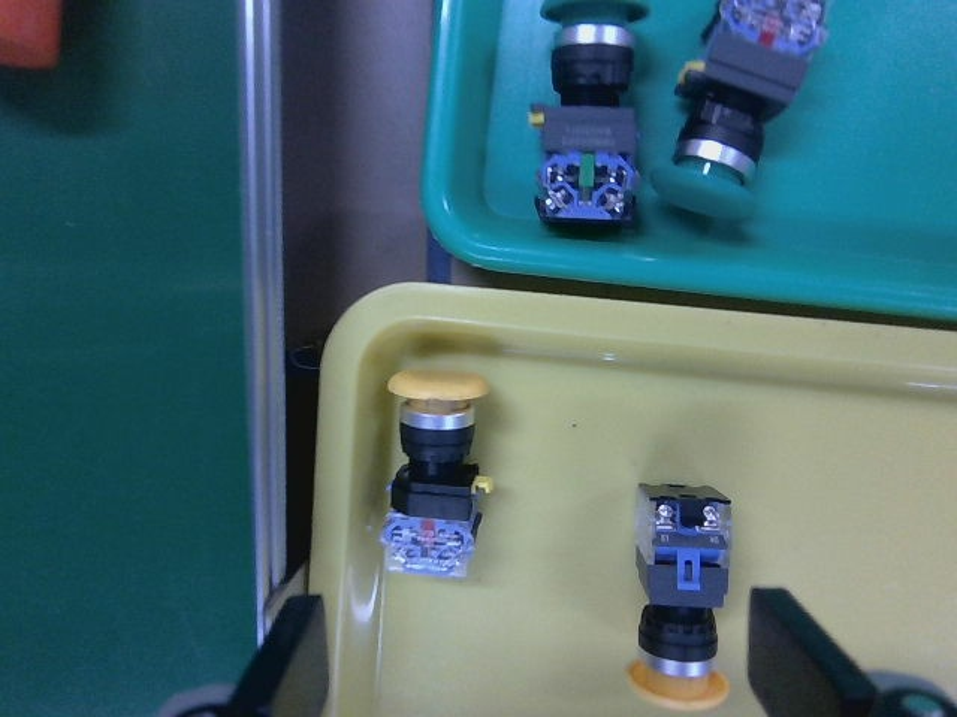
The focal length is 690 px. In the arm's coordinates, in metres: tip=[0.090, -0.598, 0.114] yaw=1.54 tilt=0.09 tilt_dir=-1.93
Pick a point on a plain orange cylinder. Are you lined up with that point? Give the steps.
Plain orange cylinder: pixel (32, 26)
Going straight down, the gripper lands at: (536, 478)
Offset right in the picture ≈ -0.151 m
Offset up in the picture ≈ 0.157 m
Picture right, in the arm's axes = (cos(yaw), sin(yaw)) = (cos(1.54), sin(1.54)) = (0.031, 1.000)
Picture up, in the arm's axes = (-sin(yaw), cos(yaw)) = (-1.000, 0.031)
Move = offset right × picture right + offset up × picture up = -0.151 × (0.031, 1.000) + 0.157 × (-1.000, 0.031) = (-0.162, -0.146) m
Goal = tip + move = (0.090, -0.598) + (-0.162, -0.146) = (-0.072, -0.744) m
Length of the move = √((-0.162)² + (-0.146)²) = 0.218 m
Lined up (within 0.02 m)? 0.218 ≥ 0.02, so no
